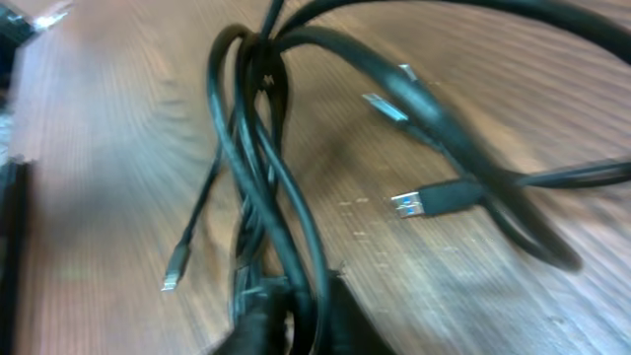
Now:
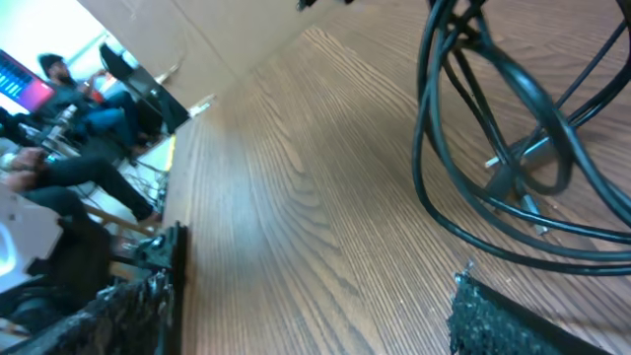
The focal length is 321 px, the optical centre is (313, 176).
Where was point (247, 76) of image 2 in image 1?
out of view
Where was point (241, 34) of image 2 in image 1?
out of view
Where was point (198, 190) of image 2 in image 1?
[49, 118]
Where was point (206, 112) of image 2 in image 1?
[63, 23]
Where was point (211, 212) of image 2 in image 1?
[64, 141]
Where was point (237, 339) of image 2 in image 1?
[91, 280]
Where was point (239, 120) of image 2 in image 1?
[99, 29]
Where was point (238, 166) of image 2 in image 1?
[96, 83]
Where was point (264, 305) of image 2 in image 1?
[122, 236]
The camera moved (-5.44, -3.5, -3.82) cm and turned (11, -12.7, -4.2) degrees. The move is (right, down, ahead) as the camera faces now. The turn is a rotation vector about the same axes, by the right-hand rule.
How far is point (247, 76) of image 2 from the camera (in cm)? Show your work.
Match in image 1: out of view, so can't triangulate
Depth by eye: about 77.2 cm
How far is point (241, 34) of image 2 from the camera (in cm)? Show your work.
Match in image 1: out of view, so can't triangulate
Depth by eye: about 74.2 cm
